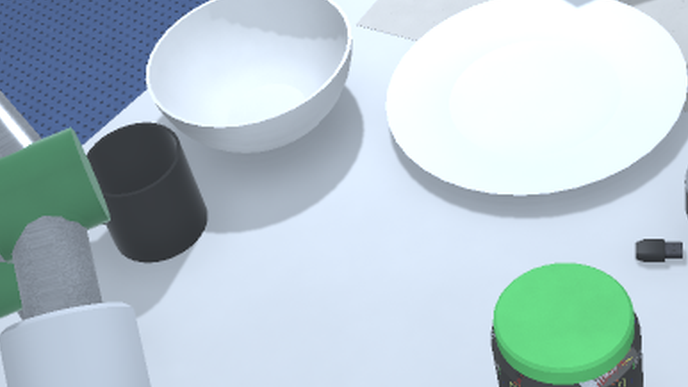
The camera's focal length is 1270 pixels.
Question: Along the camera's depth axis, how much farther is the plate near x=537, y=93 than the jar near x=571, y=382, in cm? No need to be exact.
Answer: 35 centimeters.

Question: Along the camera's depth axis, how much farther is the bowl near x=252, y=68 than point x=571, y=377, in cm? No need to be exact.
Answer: 44 centimeters.

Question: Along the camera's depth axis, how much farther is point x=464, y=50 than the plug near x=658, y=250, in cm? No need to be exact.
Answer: 19 centimeters.

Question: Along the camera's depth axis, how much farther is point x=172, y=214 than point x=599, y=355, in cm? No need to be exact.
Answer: 29 centimeters.

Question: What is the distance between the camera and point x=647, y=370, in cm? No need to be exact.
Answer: 85 centimeters.

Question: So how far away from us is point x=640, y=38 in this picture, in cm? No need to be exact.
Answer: 106 centimeters.

